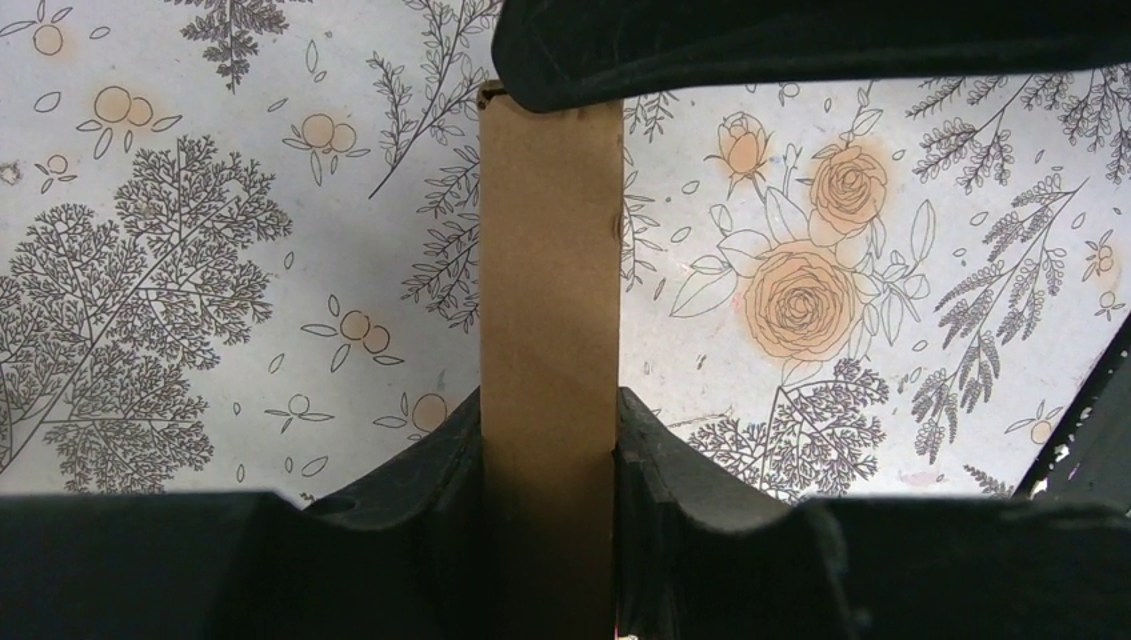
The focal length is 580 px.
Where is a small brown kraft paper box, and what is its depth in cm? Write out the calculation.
Position in the image: (551, 179)
Edges: (482, 361), (616, 361)
Size in pixels = 616 - 482 = 134 px
True size ≈ 2.3 cm
Distance from the camera = focal length * true size / size in pixels = 580 * 2.3 / 134 = 10.0 cm
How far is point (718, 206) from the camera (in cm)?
18.7
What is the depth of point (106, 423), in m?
0.179
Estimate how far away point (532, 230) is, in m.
0.097
